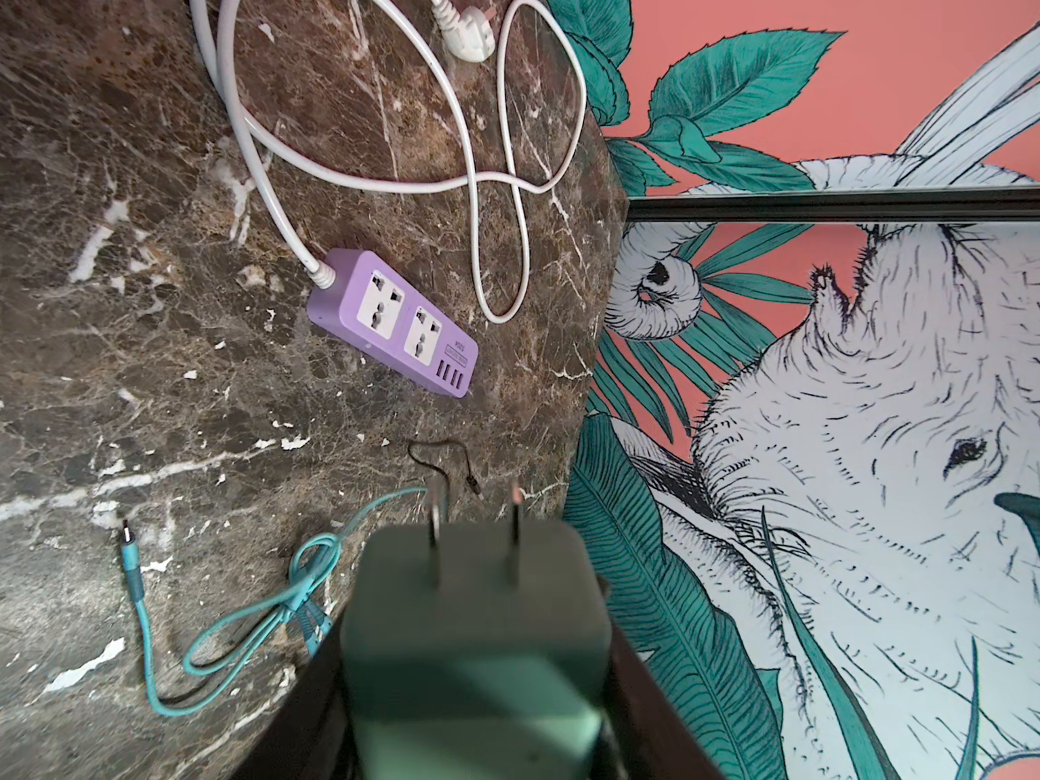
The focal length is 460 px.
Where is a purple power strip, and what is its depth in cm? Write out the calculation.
Pixel: (391, 321)
Edges: (376, 358), (416, 290)
Size in pixels = √((416 − 376)² + (358 − 290)²) = 79 px
Physical size ≈ 5.3 cm
Depth = focal length × physical size / size in pixels = 460 × 5.3 / 79 = 30.9 cm
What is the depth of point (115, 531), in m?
0.219
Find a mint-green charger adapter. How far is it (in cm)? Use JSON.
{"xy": [470, 621], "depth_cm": 6.7}
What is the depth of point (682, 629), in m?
0.697
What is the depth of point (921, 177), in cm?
63.6
